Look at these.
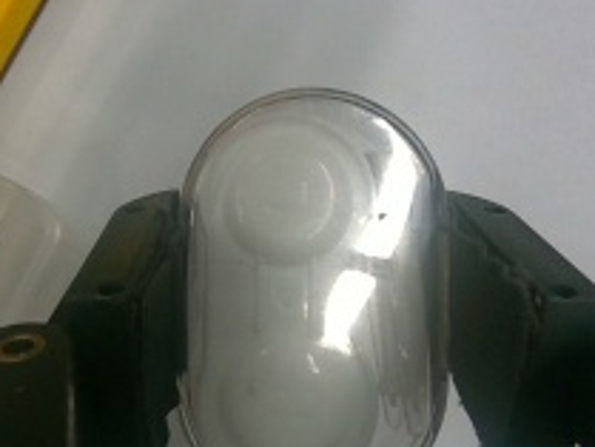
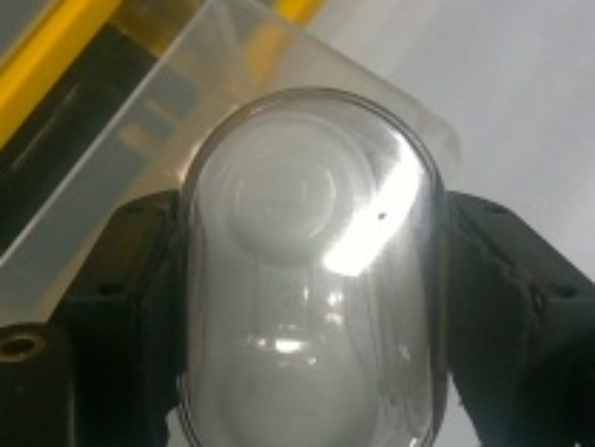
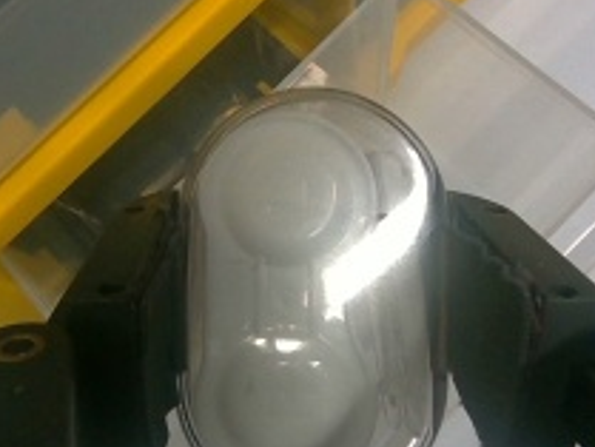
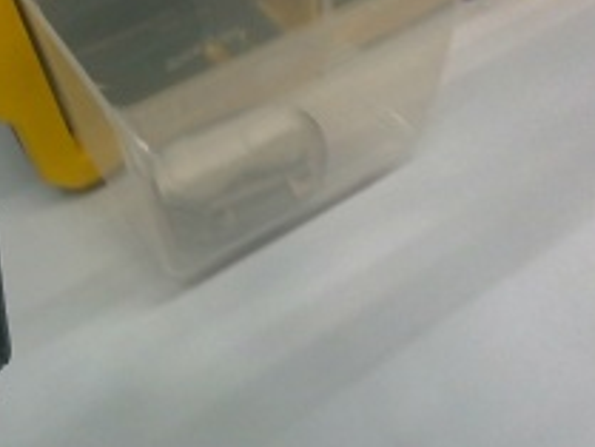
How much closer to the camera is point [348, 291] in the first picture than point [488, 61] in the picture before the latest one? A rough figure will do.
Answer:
7 centimeters
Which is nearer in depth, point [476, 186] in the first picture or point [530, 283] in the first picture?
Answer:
point [530, 283] in the first picture
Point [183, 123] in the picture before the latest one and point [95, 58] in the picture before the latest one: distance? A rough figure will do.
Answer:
12 centimeters
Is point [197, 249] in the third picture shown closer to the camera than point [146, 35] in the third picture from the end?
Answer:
yes
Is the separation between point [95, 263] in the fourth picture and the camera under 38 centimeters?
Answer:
yes
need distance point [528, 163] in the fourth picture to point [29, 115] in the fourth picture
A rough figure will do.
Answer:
20 centimeters
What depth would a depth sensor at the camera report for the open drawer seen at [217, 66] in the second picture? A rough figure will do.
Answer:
18 centimeters
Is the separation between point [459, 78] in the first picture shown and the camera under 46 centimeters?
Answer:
yes
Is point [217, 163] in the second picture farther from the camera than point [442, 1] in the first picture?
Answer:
no
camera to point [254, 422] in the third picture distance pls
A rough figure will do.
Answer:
8 centimeters
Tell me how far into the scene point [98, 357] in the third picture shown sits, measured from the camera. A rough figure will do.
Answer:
7 centimeters
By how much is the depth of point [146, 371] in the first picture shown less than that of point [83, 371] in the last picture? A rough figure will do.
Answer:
14 centimeters
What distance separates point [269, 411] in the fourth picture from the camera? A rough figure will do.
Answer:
21 centimeters
